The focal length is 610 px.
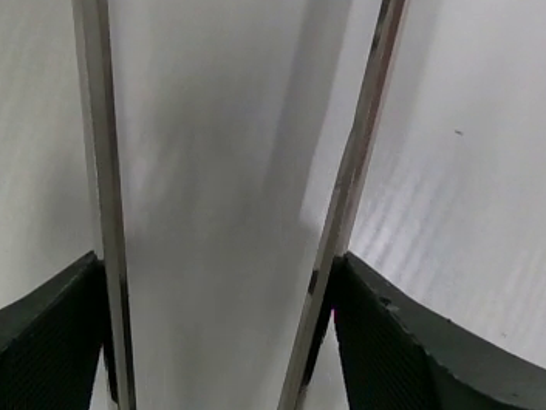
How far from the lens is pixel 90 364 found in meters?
0.124

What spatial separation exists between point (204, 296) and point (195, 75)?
5.7cm

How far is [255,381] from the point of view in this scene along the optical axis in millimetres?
163

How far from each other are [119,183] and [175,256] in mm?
24

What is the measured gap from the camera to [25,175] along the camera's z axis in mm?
150

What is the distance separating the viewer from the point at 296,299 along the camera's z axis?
0.533 feet

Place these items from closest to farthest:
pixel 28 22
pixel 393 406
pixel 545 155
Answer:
pixel 393 406, pixel 28 22, pixel 545 155

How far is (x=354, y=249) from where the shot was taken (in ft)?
0.535

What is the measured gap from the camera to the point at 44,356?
3.69 inches

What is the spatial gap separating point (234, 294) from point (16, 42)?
0.085 meters

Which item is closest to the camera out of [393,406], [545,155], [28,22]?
[393,406]

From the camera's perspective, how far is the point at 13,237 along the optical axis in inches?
5.95

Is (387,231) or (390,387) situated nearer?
(390,387)

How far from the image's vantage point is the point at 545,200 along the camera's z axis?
6.62 inches

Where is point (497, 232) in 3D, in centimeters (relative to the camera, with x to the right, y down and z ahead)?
(6.0, 0.7, 16.8)

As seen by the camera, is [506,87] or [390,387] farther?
[506,87]

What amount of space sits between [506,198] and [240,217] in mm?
72

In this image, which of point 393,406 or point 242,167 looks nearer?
point 393,406

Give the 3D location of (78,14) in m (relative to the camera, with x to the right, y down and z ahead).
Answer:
(-0.049, -0.048, 0.147)

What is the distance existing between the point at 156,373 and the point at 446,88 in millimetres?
107

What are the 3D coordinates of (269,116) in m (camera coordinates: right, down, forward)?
(-0.001, -0.023, 0.156)

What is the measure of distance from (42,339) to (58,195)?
0.065m

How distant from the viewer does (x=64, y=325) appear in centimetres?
10.4
